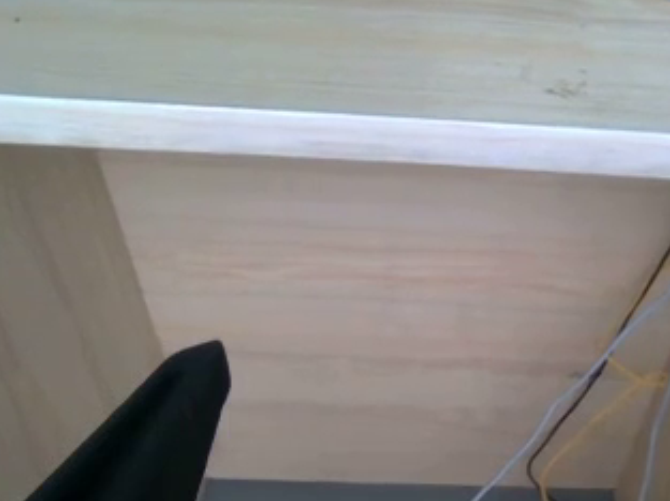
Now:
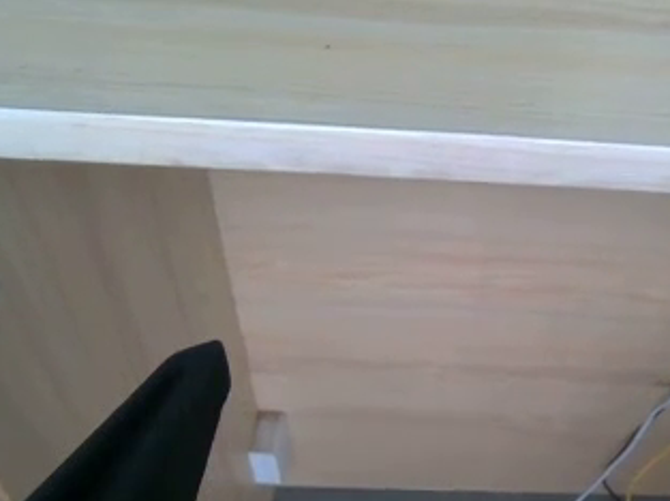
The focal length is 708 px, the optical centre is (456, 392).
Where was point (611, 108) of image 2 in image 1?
[295, 74]
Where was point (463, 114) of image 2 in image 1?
[141, 80]
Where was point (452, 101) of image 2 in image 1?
[139, 68]
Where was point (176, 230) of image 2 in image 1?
[51, 215]
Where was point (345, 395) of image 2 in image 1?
[262, 385]
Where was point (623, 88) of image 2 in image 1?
[320, 57]
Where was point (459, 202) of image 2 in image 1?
[350, 191]
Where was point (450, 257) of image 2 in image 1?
[348, 247]
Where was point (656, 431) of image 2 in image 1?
[576, 423]
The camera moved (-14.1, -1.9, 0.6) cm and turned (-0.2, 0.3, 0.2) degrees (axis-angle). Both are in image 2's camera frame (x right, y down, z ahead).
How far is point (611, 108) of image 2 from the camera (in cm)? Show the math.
In image 1: (295, 74)
Lens distortion: small
Without the rotation = (295, 74) rotated by (0.2, -0.3, -0.2) degrees = (290, 71)
Parallax in x = 290 − 611 = -321 px
Pixels from centre = 290 − 456 = -166 px
Depth = (focal length × move right − pixels from centre × move ahead) / parallax = (708 × (-14.1) − (-166) × 0.6) / (-321) = (-9982.8 − (-99.6)) / (-321) = -9883.2 / (-321) = 30.8 cm
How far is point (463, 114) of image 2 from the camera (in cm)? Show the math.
In image 1: (141, 80)
Lens distortion: small
Without the rotation = (141, 80) rotated by (0.2, -0.3, -0.2) degrees = (135, 77)
Parallax in x = 135 − 463 = -328 px
Pixels from centre = 135 − 456 = -321 px
Depth = (focal length × move right − pixels from centre × move ahead) / parallax = (708 × (-14.1) − (-321) × 0.6) / (-328) = (-9982.8 − (-192.6)) / (-328) = -9790.2 / (-328) = 29.8 cm
